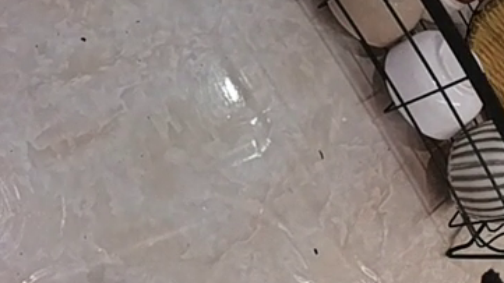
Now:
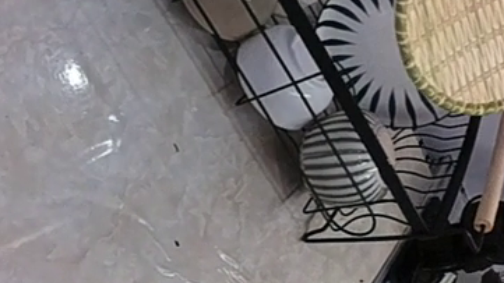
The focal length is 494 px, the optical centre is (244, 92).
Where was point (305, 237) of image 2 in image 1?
[449, 252]
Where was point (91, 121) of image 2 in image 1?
[235, 126]
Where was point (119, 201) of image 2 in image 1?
[259, 205]
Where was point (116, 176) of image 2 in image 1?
[258, 180]
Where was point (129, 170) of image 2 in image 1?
[271, 175]
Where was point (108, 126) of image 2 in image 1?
[251, 130]
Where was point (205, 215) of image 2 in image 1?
[347, 224]
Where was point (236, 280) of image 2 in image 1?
out of view
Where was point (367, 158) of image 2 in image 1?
out of view
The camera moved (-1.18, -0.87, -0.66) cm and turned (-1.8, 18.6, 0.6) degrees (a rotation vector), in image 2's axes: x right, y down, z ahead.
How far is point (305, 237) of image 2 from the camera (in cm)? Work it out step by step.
In image 1: (449, 252)
Lens distortion: too large to triangulate
Estimated depth ≈ 51.7 cm
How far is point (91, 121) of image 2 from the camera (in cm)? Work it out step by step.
In image 1: (235, 126)
Lens distortion: too large to triangulate
Estimated depth ≈ 39.0 cm
